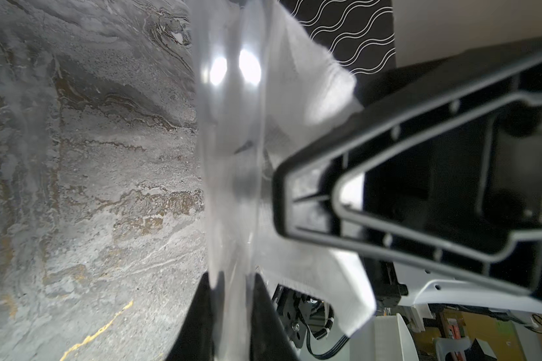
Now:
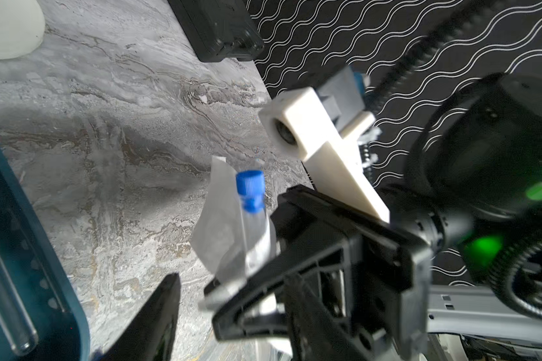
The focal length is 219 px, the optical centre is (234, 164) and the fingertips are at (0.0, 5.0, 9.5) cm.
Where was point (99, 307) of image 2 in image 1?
[19, 312]
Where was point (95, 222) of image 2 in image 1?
[9, 188]
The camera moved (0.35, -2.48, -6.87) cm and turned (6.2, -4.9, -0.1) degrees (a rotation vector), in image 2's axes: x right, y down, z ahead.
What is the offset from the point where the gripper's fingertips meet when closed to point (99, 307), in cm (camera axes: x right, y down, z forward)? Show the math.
Match in image 1: (19, 312)
Lens distortion: small
Without the rotation = (19, 312) rotated by (-6.2, 4.9, 0.1) degrees = (38, 335)
Disparity in x = 38 - 99 = -61 px
Pixels from centre = 38 - 234 = -196 px
Depth = (focal length * move right - pixels from centre * move ahead) / disparity = (219 * 0.35 - (-196) * (-6.87)) / (-61) = (76.65 - 1346.52) / (-61) = -1269.87 / (-61) = 20.8 cm
Right of the camera ≈ -12.8 cm
Down from the camera ≈ 12.8 cm
Offset = (right, down, depth) - fingertips = (-12.8, 12.8, 20.8) - (0.0, 5.0, 9.5) = (-12.8, 7.8, 11.3) cm
Is that point where the fingertips would close? no
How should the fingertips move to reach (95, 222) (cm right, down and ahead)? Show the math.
Match in image 1: (9, 188)
Lens distortion: small
Without the rotation = (9, 188) rotated by (-6.2, 4.9, 0.1) degrees = (41, 209)
Disparity in x = 41 - 95 = -54 px
Pixels from centre = 41 - 234 = -193 px
Depth = (focal length * move right - pixels from centre * move ahead) / disparity = (219 * 0.35 - (-193) * (-6.87)) / (-54) = (76.65 - 1325.91) / (-54) = -1249.26 / (-54) = 23.1 cm
Right of the camera ≈ -14.6 cm
Down from the camera ≈ 5.8 cm
Offset = (right, down, depth) - fingertips = (-14.6, 5.8, 23.1) - (0.0, 5.0, 9.5) = (-14.6, 0.8, 13.6) cm
Is that point where the fingertips would close? no
